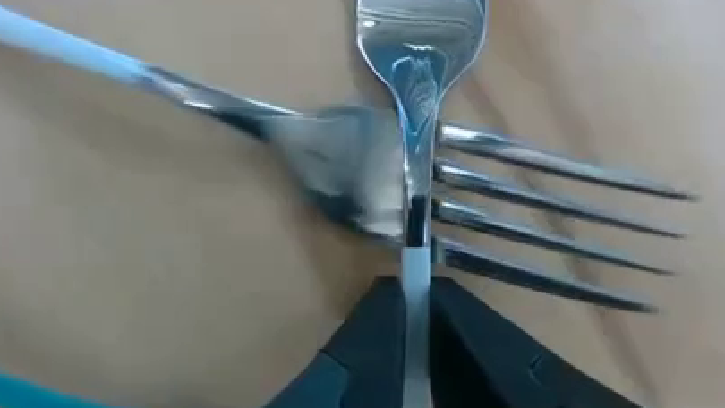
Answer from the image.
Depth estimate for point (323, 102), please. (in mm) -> 109
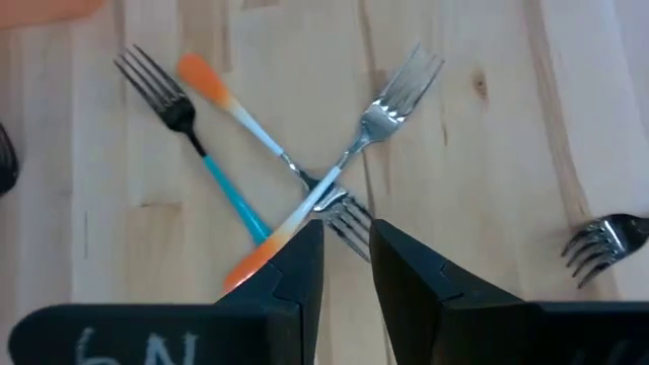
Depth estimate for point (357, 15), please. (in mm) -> 239
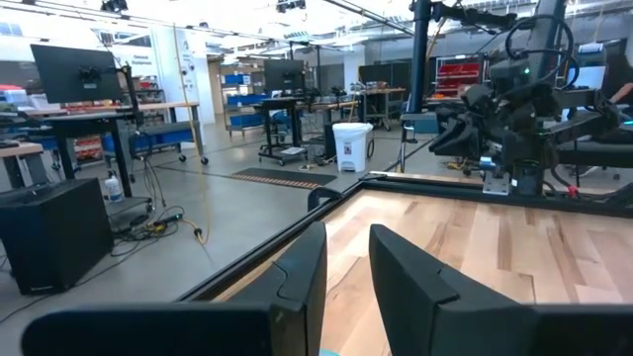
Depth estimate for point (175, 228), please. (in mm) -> 2750
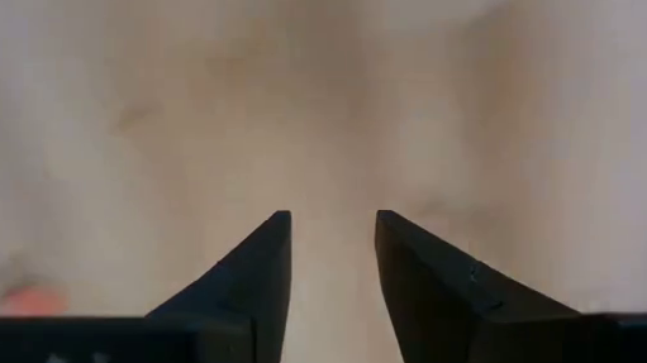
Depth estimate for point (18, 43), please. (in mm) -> 136
